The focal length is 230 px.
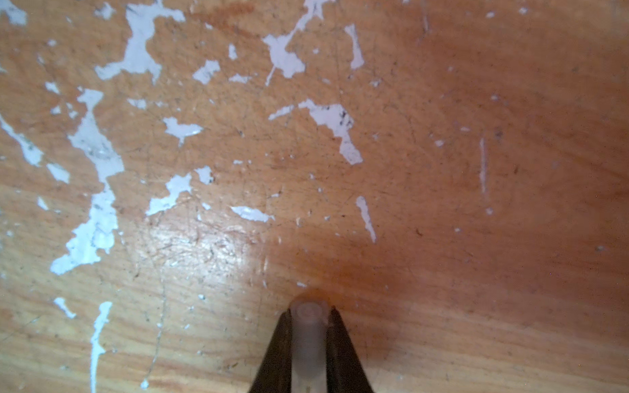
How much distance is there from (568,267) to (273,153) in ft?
0.438

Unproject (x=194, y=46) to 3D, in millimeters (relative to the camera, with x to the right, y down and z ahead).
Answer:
(-45, -52, 83)

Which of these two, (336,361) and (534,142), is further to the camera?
(534,142)

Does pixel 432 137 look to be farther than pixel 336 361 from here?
Yes

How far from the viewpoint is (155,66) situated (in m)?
0.083

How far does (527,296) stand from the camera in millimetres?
102

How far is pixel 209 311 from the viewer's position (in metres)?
0.096

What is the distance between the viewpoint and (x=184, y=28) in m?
0.082

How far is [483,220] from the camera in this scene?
0.097 m

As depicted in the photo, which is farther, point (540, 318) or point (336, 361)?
point (540, 318)

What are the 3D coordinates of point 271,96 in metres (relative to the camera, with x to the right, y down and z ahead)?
(-0.017, -0.036, 0.087)

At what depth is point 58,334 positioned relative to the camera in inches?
3.73

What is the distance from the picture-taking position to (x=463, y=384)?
106 mm

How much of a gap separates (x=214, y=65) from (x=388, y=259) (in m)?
0.099

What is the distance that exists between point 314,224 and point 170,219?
0.058 m

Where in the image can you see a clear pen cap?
(308, 347)

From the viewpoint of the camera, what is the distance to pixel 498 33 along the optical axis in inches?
3.45

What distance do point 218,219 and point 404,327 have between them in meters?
0.090
